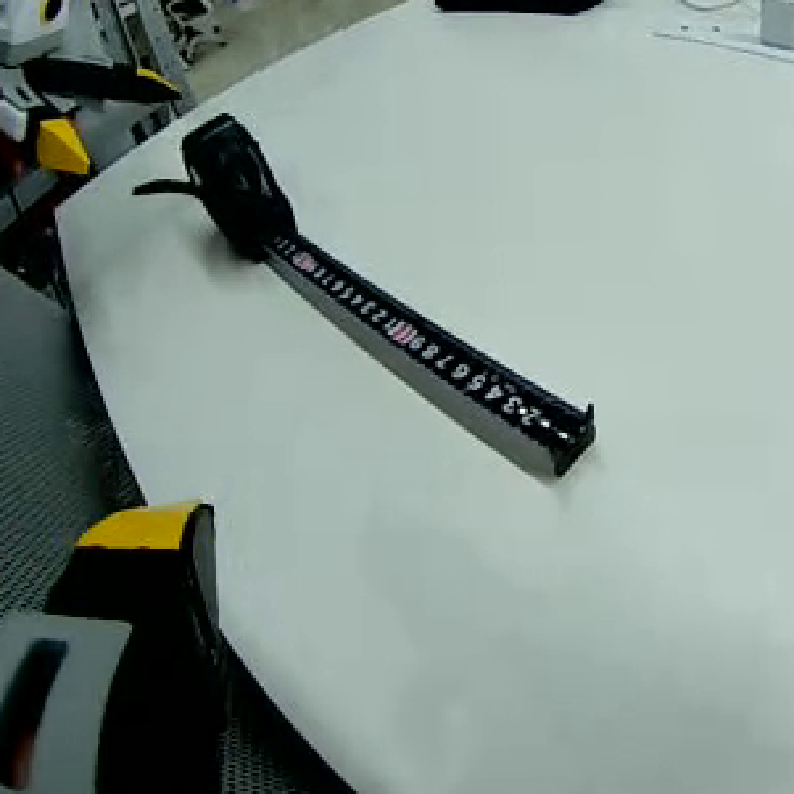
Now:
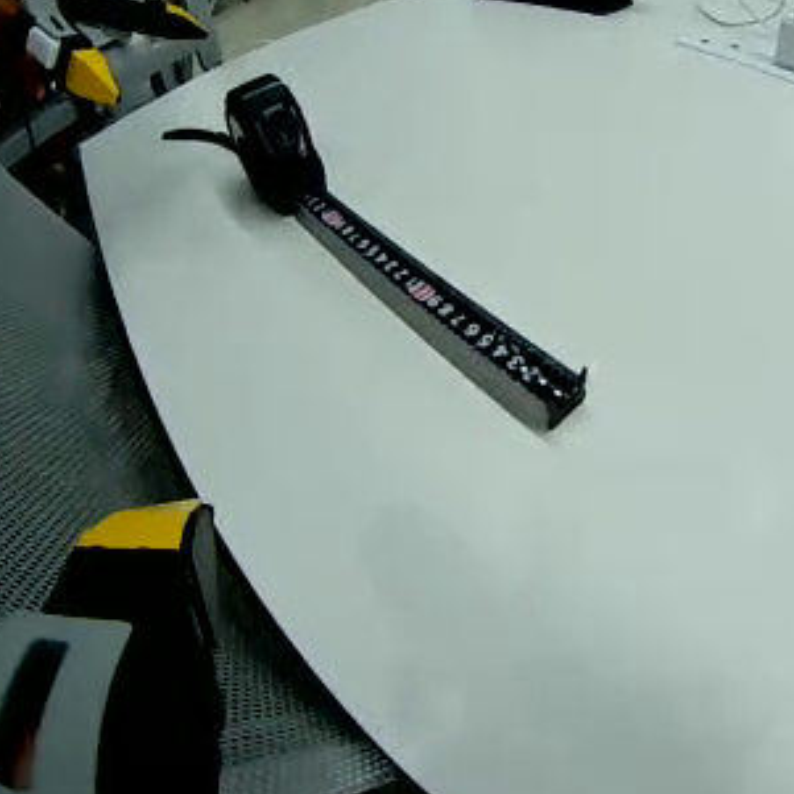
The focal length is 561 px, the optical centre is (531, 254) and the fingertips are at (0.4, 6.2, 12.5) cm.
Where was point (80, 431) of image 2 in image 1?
[60, 504]
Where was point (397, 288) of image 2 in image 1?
[376, 332]
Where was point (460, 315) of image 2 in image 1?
[446, 355]
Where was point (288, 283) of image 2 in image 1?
[265, 333]
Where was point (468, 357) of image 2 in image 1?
[459, 404]
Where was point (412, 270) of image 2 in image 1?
[391, 310]
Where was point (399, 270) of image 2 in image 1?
[377, 311]
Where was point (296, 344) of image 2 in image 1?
[275, 401]
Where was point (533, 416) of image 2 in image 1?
[538, 463]
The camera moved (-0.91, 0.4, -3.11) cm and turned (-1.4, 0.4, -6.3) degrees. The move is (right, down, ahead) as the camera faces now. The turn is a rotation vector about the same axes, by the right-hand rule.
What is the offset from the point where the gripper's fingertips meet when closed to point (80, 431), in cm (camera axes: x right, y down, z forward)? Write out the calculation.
In image 1: (60, 504)
Lens distortion: too large to triangulate
Depth by eye ≈ 21.4 cm
Right of the camera ≈ -23.9 cm
Down from the camera ≈ 9.4 cm
From the fingertips = (right, down, depth) - fingertips = (-23.9, 9.4, 21.4) - (0.4, 6.2, 12.5) = (-24.3, 3.2, 8.9) cm
Between the fingers? no
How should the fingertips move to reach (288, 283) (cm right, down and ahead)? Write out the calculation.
In image 1: (265, 333)
Lens distortion: too large to triangulate
Depth by eye ≈ 31.6 cm
Right of the camera ≈ -14.6 cm
Down from the camera ≈ 1.8 cm
From the fingertips = (right, down, depth) - fingertips = (-14.6, 1.8, 31.6) - (0.4, 6.2, 12.5) = (-15.0, -4.4, 19.1) cm
Between the fingers? no
